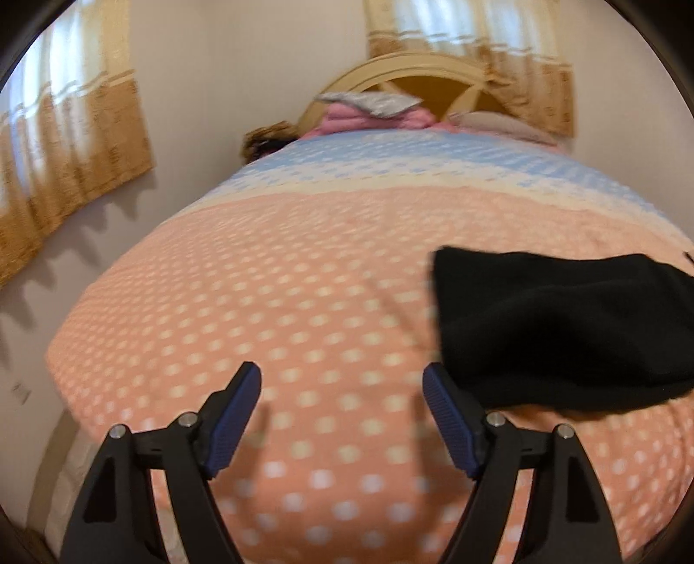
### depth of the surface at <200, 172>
Approx. 1433 millimeters.

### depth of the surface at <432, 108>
Approx. 1363 millimeters.

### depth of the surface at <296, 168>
Approx. 557 millimeters.

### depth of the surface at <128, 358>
Approx. 154 millimeters.

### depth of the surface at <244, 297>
Approx. 197 millimeters.

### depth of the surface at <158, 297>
Approx. 213 millimeters.

